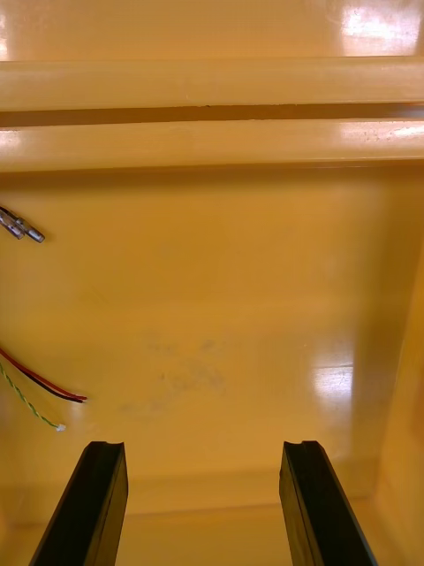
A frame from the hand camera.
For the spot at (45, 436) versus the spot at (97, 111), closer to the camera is the spot at (97, 111).
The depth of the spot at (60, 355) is 9 inches.
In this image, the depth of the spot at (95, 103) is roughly 5 inches.
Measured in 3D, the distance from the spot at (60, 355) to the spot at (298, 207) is 7 inches.
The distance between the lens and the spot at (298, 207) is 8 inches.
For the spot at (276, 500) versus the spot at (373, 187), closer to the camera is the spot at (373, 187).
